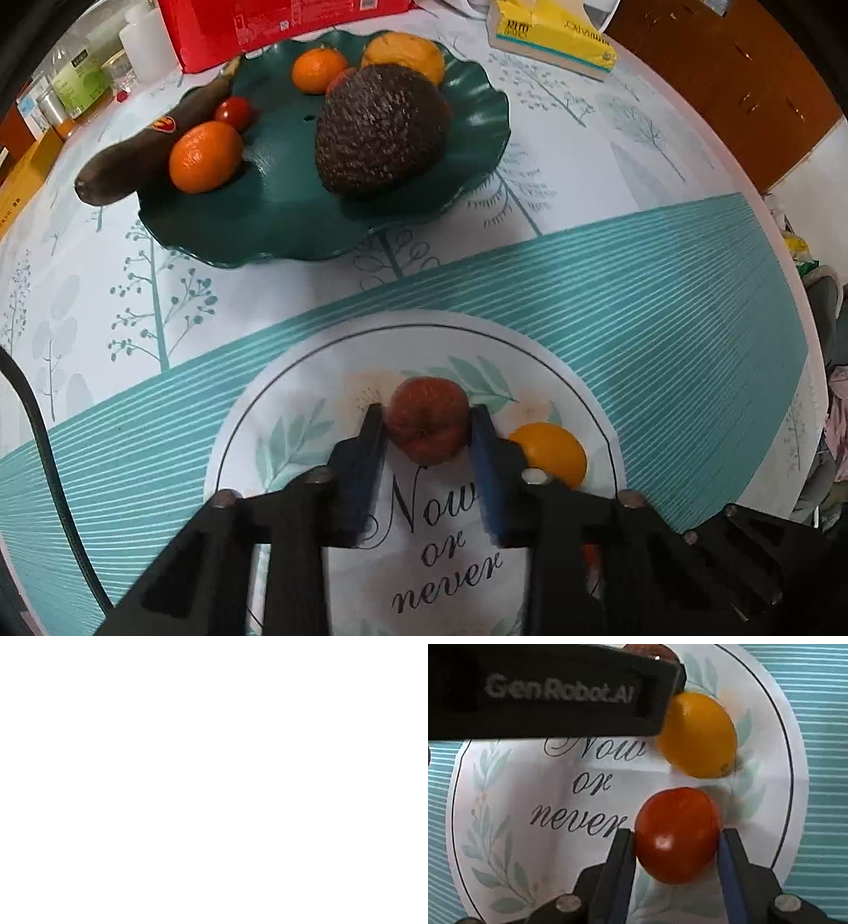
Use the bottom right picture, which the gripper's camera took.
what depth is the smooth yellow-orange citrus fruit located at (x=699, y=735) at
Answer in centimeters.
12.8cm
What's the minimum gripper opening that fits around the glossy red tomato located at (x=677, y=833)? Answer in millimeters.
30mm
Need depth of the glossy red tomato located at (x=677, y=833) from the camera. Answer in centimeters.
11.3cm
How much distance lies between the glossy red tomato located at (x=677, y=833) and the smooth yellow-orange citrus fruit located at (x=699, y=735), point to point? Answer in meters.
0.037m
